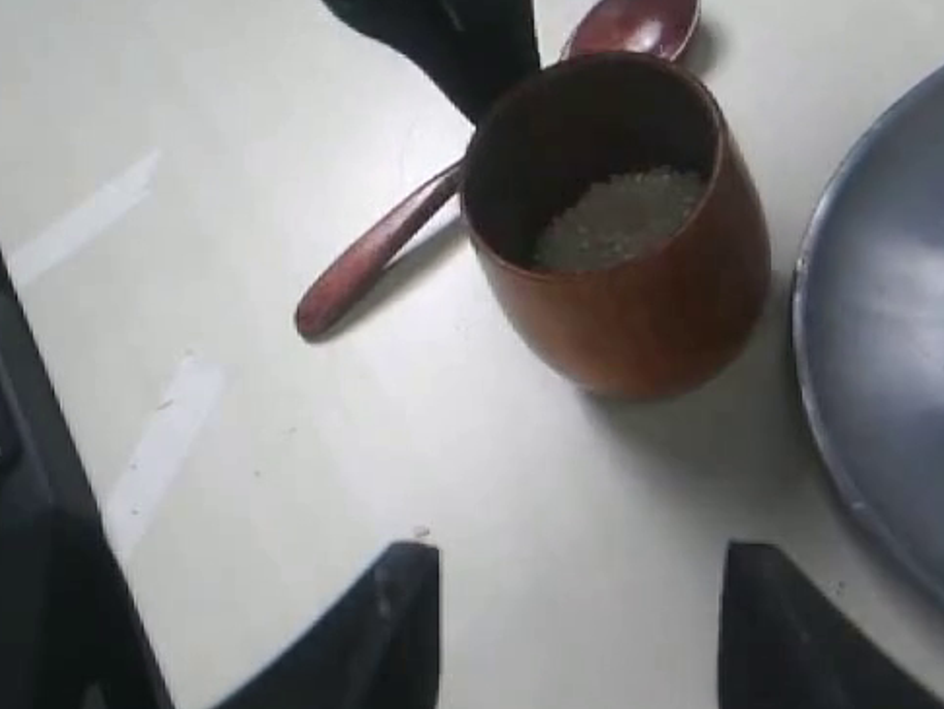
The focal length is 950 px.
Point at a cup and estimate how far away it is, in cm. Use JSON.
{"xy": [651, 325], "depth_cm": 22.0}
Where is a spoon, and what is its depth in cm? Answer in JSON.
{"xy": [651, 14], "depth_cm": 33.5}
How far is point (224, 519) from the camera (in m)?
0.30
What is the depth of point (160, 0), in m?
0.43
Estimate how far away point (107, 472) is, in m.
0.32
